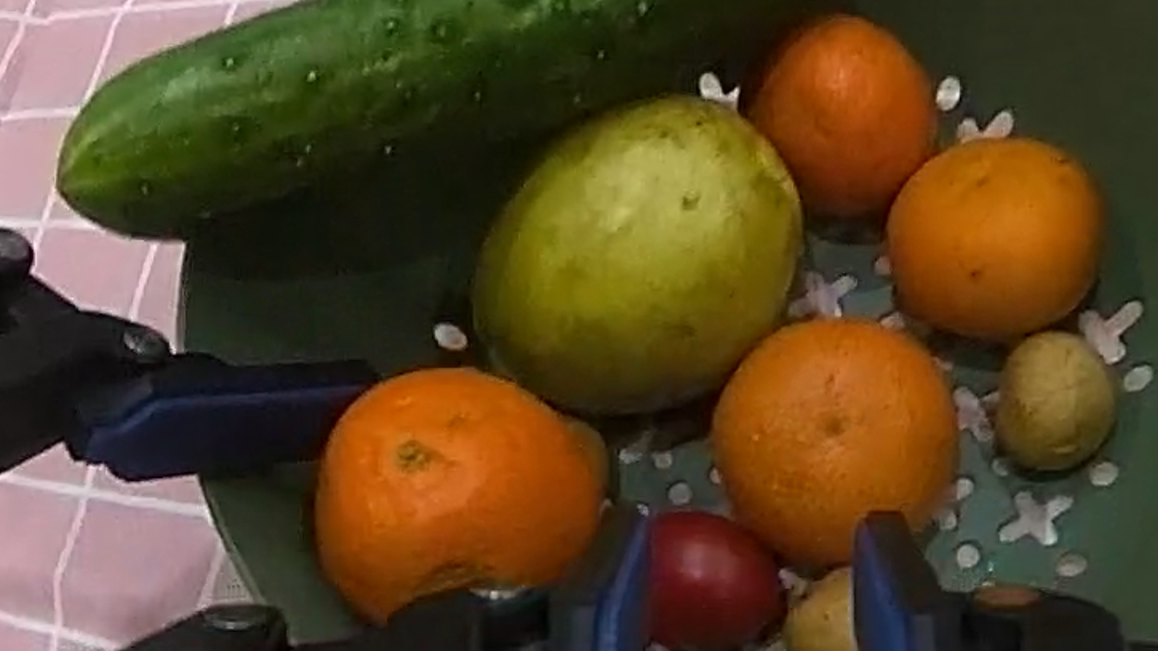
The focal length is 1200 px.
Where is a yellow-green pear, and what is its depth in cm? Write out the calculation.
Position in the image: (637, 251)
Endpoints: (538, 163), (739, 360)
Size in pixels = √((739 - 538)² + (360 - 163)²) = 281 px
Real size ≈ 5.2 cm
Distance from the camera = focal length × real size / size in pixels = 1200 × 5.2 / 281 = 22.2 cm
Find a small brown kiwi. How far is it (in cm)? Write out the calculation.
Position in the image: (1056, 403)
Endpoints: (1035, 479), (1076, 333)
Size in pixels = √((1076 - 1035)² + (479 - 333)²) = 152 px
Real size ≈ 3.0 cm
Distance from the camera = focal length × real size / size in pixels = 1200 × 3.0 / 152 = 23.7 cm
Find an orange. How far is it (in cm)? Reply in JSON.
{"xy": [453, 491], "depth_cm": 17.4}
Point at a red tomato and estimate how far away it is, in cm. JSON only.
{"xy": [712, 583], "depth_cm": 21.7}
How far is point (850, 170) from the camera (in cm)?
24.6
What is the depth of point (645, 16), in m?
0.215
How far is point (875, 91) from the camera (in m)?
0.242
